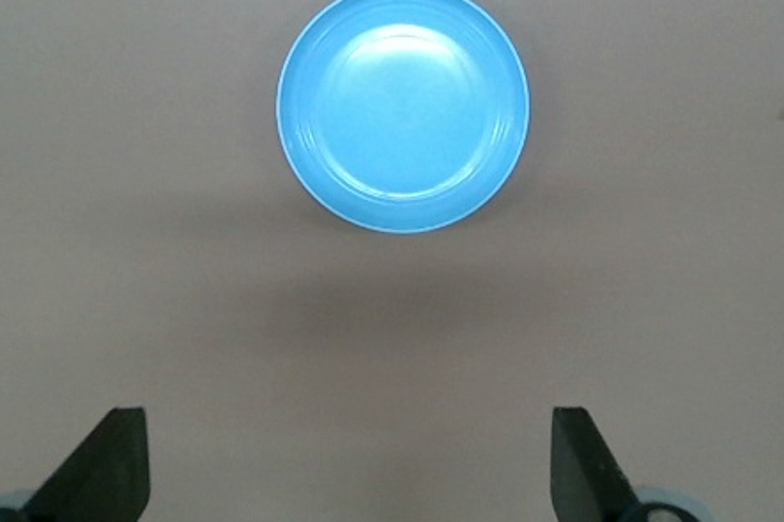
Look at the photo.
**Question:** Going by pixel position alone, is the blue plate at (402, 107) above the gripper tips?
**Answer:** yep

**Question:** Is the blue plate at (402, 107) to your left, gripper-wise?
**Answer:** nope

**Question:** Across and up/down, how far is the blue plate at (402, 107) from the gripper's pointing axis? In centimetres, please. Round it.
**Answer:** 2 to the right; 7 up

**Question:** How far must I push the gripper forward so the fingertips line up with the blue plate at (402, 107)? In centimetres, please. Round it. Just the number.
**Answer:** 40

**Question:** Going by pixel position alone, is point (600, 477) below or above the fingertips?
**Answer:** below

